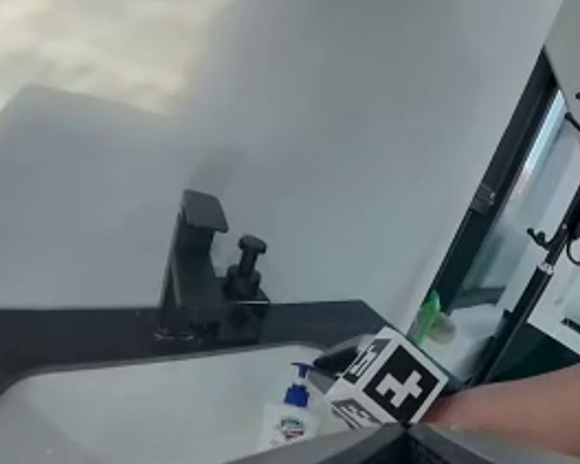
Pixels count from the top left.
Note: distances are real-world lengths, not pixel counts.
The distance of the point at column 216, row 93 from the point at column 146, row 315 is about 295mm.
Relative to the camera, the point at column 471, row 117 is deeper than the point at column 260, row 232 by 127mm.
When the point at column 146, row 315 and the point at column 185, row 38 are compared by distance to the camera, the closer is the point at column 185, row 38.
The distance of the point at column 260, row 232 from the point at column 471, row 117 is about 524mm.
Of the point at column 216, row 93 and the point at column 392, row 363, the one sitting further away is the point at column 216, row 93.
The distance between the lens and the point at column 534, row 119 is 1251mm.
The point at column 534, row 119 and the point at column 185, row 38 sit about 1562mm from each other.
